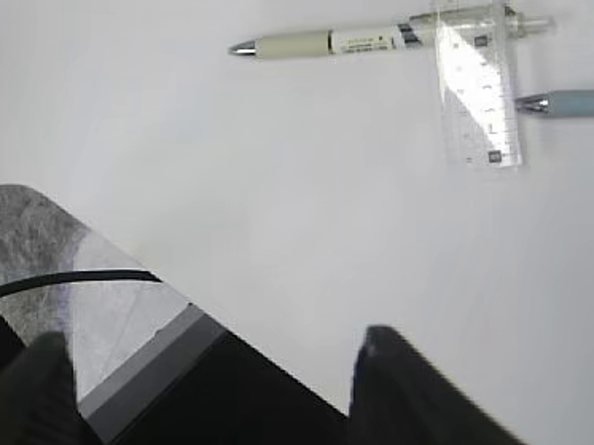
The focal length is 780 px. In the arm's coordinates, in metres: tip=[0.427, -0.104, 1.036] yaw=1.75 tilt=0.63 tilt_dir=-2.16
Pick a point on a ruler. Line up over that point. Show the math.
Ruler: at (465, 10)
Going straight down, the gripper lands at: (463, 239)
Offset right in the picture ≈ 0.002 m
Offset up in the picture ≈ 0.101 m
Picture right, in the arm's axes = (cos(yaw), sin(yaw)) = (cos(1.75), sin(1.75)) = (-0.178, 0.984)
Picture up, in the arm's axes = (-sin(yaw), cos(yaw)) = (-0.984, -0.178)
Move = offset right × picture right + offset up × picture up = 0.002 × (-0.178, 0.984) + 0.101 × (-0.984, -0.178) = (-0.100, -0.016) m
New position = tip + move = (0.427, -0.104) + (-0.100, -0.016) = (0.327, -0.120) m
Distance to move = √((-0.100)² + (-0.016)²) = 0.101 m
Already lined up (within 0.02 m)? 0.101 ≥ 0.02, so no
